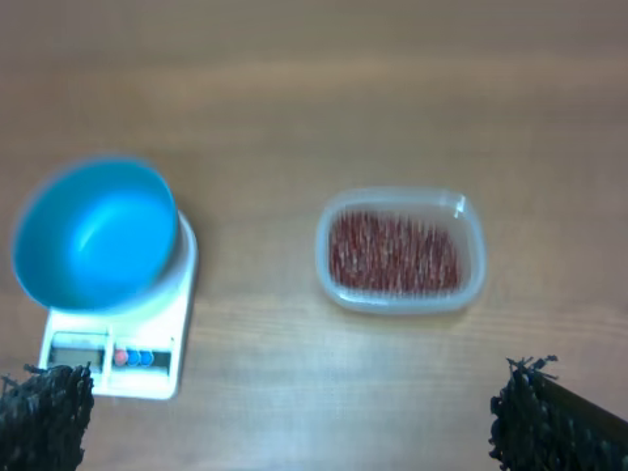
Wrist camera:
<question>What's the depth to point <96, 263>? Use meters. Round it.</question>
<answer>approximately 0.47m</answer>
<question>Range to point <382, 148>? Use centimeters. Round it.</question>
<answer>approximately 55cm</answer>
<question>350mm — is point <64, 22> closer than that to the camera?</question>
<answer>no</answer>
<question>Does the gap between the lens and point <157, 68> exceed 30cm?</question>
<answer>yes</answer>
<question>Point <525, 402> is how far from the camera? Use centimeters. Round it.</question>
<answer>approximately 9cm</answer>
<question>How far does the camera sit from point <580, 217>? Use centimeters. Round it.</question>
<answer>approximately 50cm</answer>
